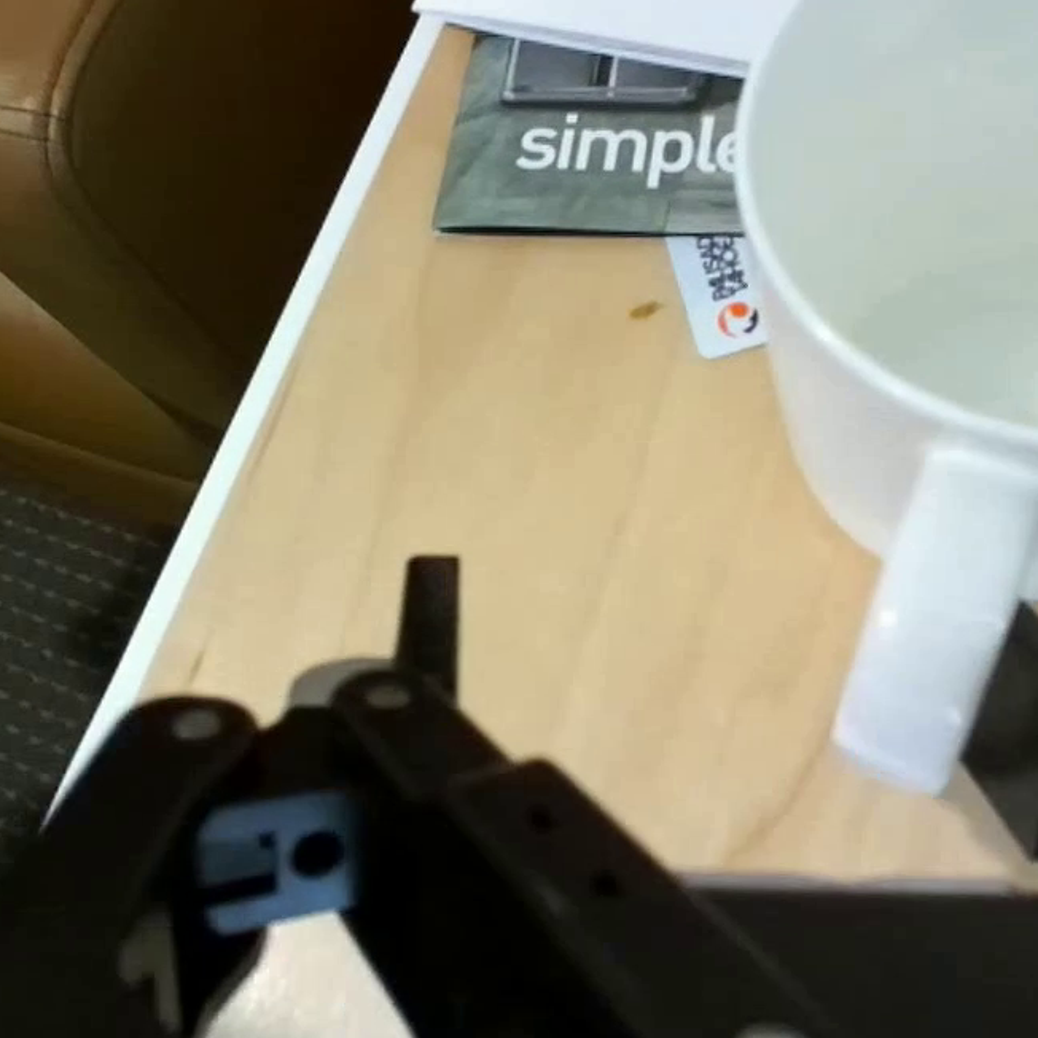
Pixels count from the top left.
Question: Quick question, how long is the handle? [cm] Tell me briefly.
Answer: The physical length of the handle comes to roughly 4 cm.

